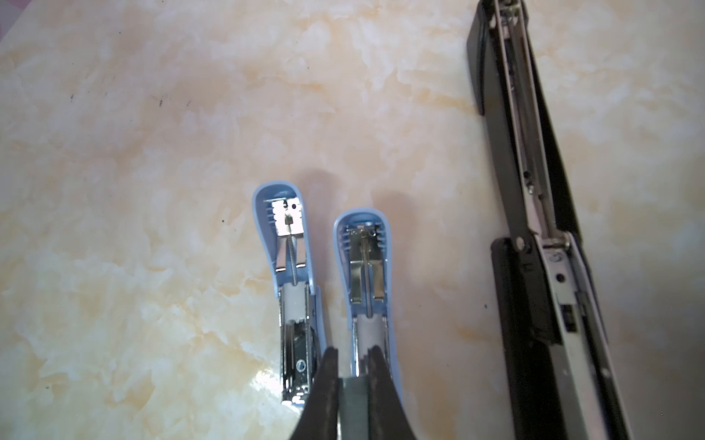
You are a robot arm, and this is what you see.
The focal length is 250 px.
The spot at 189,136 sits 190mm from the camera.
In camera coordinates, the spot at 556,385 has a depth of 103mm.
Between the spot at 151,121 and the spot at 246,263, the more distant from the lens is the spot at 151,121.
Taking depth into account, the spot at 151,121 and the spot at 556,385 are 300mm apart.
